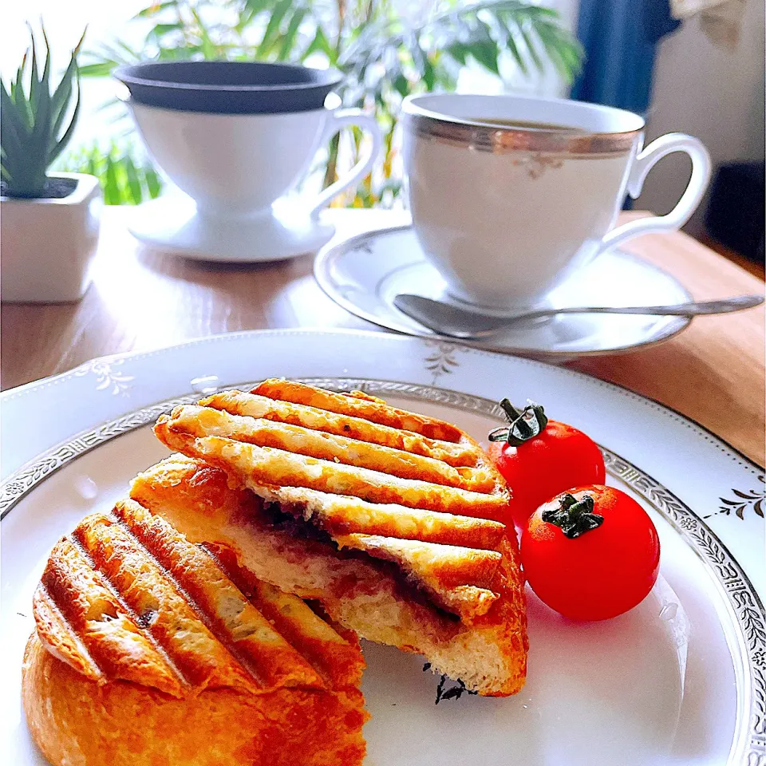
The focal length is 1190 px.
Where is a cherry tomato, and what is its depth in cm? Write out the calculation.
Location: (591, 553)
Opposite edges: (521, 548), (658, 556)
Size in the image = √((658 − 521)² + (556 − 548)²) = 137 px
Actual size ≈ 3.4 cm
Distance from the camera = focal length × actual size / size in the image = 1190 × 3.4 / 137 = 29.5 cm
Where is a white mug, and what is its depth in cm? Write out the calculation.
Location: (529, 189)
Opposite edges: (409, 199), (708, 175)
Size in the image = √((708 − 409)² + (199 − 175)²) = 300 px
Actual size ≈ 10.0 cm
Distance from the camera = focal length × actual size / size in the image = 1190 × 10.0 / 300 = 39.7 cm
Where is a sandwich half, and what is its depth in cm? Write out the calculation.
Location: (354, 520)
Opposite edges: (172, 415), (523, 616)
Size in the image = √((523 − 172)² + (616 − 415)²) = 404 px
Actual size ≈ 9.7 cm
Distance from the camera = focal length × actual size / size in the image = 1190 × 9.7 / 404 = 28.6 cm
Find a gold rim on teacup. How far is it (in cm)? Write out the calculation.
Location: (512, 136)
Opposite edges: (404, 124), (632, 146)
Size in the image = √((632 − 404)² + (146 − 124)²) = 229 px
Actual size ≈ 7.3 cm
Distance from the camera = focal length × actual size / size in the image = 1190 × 7.3 / 229 = 37.9 cm
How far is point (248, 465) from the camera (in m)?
0.284
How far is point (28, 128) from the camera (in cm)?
40.7
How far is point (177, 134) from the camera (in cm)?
44.3
